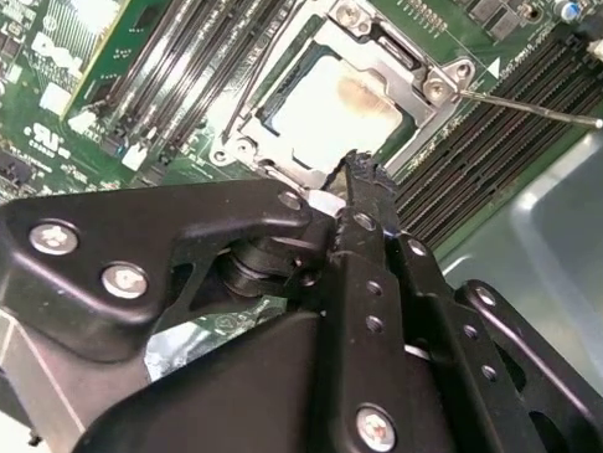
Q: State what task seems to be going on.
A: The gripper seems to be working on the processor socket of a computer motherboard.
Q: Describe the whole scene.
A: A black gripper with silver screws reaches over a green circuit board. Its fingertips are near a square processor held in a metal socket frame, with rows of long slots on either side. A smooth grey surface is visible on the right.
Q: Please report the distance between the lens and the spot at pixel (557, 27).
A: Maybe 18.2 centimetres.
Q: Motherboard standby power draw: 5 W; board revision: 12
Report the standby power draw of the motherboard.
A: The motherboard's standby power draw is 5 W.
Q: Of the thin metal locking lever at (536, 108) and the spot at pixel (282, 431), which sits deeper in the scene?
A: My answer is the thin metal locking lever at (536, 108).
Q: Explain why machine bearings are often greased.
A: Grease reduces friction and wear between the moving parts and helps keep out dirt and moisture.
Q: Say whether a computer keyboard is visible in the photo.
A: No, there isn't one.
